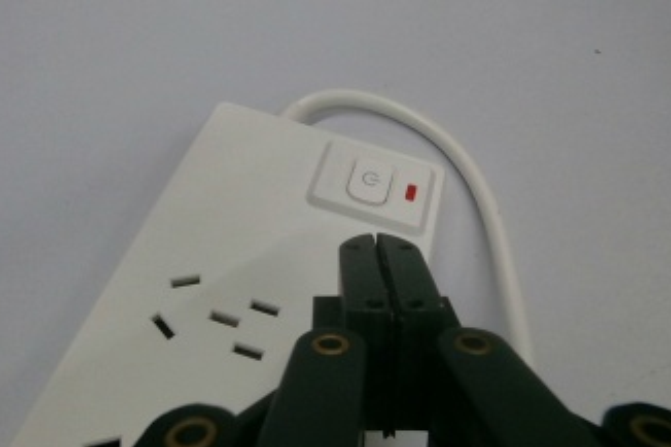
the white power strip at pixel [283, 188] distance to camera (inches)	6
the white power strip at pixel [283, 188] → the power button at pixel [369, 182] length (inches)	1
